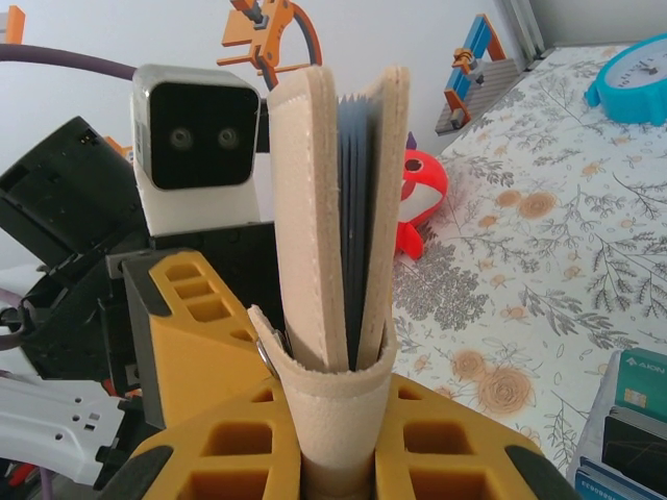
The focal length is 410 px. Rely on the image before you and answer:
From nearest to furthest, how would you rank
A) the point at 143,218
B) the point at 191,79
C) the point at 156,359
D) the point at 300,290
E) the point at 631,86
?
the point at 300,290
the point at 156,359
the point at 191,79
the point at 143,218
the point at 631,86

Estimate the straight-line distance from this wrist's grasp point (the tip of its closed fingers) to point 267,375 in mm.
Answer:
23

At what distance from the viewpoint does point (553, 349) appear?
34.5 cm

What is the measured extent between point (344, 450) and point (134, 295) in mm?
91

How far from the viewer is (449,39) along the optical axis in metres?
0.68

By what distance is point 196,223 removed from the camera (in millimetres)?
172

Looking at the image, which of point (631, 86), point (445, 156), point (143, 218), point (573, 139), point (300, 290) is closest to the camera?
point (300, 290)

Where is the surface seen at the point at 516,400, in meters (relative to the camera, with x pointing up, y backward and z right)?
(-0.125, -0.336, 0.150)

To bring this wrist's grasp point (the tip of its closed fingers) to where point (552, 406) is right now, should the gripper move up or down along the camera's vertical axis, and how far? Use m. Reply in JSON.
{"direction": "down", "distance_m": 0.088}

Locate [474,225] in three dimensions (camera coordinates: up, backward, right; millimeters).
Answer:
(29, -502, 171)

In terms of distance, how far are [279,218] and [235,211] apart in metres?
0.12

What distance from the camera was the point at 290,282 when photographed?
69mm

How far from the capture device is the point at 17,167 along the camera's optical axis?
187 millimetres

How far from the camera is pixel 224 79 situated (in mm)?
156

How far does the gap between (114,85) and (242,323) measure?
1.769 ft

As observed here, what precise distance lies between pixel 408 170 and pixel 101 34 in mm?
428

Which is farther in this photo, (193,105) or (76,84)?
(76,84)

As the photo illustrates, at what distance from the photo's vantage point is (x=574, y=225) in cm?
41.3

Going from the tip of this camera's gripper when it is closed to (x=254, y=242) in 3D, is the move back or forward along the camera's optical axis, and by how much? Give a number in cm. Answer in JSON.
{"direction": "forward", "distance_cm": 8.5}

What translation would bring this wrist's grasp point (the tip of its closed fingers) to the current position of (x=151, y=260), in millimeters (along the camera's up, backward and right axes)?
(30, -46, -63)

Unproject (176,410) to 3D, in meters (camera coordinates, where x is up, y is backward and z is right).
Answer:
(-0.046, -0.117, -0.045)

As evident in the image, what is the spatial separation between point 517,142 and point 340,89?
0.28 meters

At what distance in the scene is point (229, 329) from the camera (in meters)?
0.11

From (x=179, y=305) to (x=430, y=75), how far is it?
0.69m

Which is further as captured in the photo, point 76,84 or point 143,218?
point 76,84

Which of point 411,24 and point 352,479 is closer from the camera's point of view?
point 352,479

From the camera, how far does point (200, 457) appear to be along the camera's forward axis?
2.38 inches
